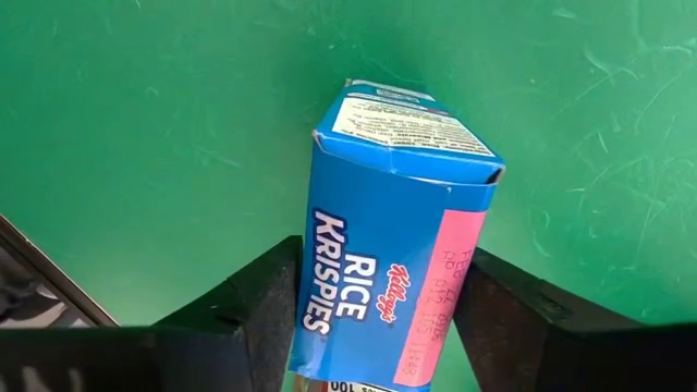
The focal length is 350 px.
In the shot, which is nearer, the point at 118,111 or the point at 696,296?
the point at 118,111

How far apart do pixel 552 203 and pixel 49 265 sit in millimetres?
322

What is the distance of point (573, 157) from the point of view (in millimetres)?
188

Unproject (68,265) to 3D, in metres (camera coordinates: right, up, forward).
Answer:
(-0.189, -0.048, 0.237)

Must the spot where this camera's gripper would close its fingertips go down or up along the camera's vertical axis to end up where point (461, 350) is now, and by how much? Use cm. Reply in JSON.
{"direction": "down", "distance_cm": 9.0}

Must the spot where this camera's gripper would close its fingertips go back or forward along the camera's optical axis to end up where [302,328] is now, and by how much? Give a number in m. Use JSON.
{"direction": "back", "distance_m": 0.022}

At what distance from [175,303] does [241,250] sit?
6.8 cm

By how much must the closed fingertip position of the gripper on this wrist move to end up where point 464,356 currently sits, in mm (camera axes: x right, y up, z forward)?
(72, -95, 137)

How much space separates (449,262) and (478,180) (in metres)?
0.02

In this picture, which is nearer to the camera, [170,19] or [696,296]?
[170,19]

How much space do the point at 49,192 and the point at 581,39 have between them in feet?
1.01

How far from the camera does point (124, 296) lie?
24.5 cm

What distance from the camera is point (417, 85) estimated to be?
0.587 ft

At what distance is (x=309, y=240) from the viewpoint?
0.08 m

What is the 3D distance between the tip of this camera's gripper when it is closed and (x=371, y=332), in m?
0.03

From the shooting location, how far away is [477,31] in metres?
0.17

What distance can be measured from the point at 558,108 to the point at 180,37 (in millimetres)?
195

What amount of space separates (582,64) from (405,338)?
16.4 centimetres

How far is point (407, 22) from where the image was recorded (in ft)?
0.55

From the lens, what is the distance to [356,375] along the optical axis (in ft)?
0.29

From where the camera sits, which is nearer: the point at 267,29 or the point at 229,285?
the point at 229,285

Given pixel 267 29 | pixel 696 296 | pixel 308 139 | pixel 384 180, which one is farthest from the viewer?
pixel 696 296

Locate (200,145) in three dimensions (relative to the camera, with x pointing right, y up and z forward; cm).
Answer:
(-8.2, 2.7, 19.8)

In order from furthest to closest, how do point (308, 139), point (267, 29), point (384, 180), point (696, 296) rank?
point (696, 296)
point (308, 139)
point (267, 29)
point (384, 180)

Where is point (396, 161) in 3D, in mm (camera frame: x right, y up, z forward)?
(10, 6, 68)

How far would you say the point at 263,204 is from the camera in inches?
8.29

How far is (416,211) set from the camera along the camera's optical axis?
0.07m
